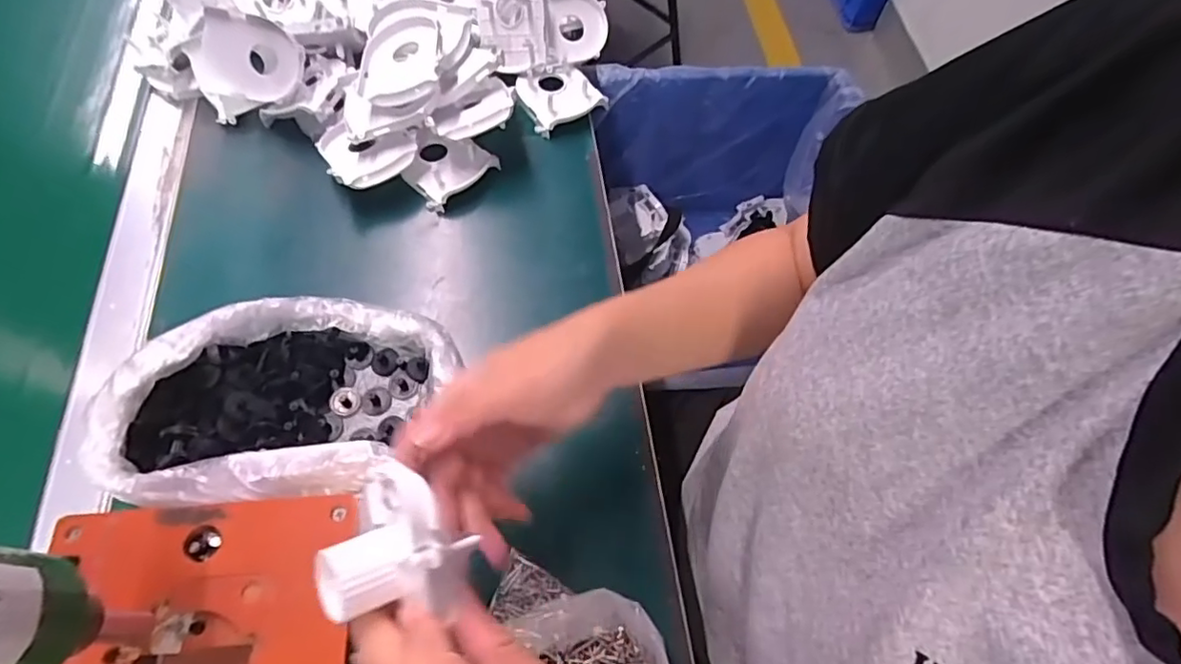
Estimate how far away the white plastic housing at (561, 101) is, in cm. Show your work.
Opposite edges: (535, 131), (605, 96)
Physical size ≈ 7.2 cm
Apparent size = √((605 - 535)² + (131 - 96)²) = 78 px
Focal length ≈ 580 px
Distance from the camera = focal length × physical size / apparent size = 580 × 7.2 / 78 = 53.5 cm
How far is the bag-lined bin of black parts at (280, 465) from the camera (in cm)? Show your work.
Opposite edges: (94, 396), (461, 367)
Physical size ≈ 23.9 cm
Apparent size = √((461 - 94)² + (396 - 367)²) = 368 px
Distance from the camera = focal length × physical size / apparent size = 580 × 23.9 / 368 = 37.7 cm
